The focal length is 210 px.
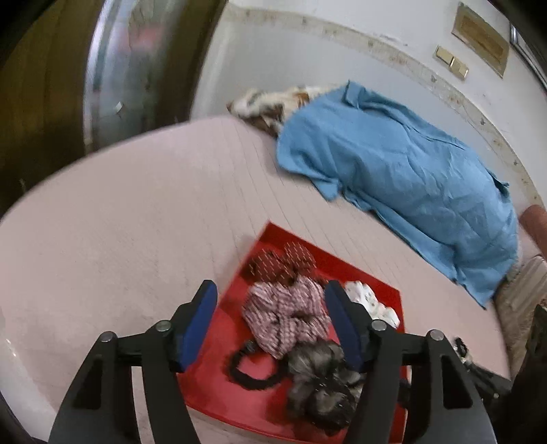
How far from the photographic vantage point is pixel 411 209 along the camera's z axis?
50.2 cm

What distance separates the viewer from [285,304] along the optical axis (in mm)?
192

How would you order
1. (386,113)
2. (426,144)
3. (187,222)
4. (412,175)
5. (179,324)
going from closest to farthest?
1. (179,324)
2. (187,222)
3. (412,175)
4. (426,144)
5. (386,113)

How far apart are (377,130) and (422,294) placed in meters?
0.510

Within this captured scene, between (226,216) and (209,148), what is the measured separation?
253mm

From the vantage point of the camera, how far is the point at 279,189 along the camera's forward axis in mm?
444

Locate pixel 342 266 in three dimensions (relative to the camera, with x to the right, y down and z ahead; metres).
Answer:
(0.102, 0.055, 0.288)

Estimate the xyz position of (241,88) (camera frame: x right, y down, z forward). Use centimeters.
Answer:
(-15.0, -69.8, 86.7)

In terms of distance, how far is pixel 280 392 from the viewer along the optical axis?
15.4 centimetres

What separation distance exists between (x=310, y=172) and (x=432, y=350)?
489 mm

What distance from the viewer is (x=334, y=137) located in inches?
20.59

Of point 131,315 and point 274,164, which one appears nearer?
point 131,315

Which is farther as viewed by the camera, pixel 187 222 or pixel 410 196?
pixel 410 196

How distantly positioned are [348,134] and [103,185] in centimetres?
61.1

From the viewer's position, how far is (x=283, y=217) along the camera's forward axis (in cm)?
37.3

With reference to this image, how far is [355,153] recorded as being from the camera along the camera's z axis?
1.653 feet

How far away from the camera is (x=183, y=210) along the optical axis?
0.296m

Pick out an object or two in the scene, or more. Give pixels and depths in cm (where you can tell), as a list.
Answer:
- red tray (379, 286): 28.6 cm
- blue cloth (403, 170): 49.1 cm
- thin black hair tie (246, 372)
- patterned cloth (273, 102): 61.2 cm
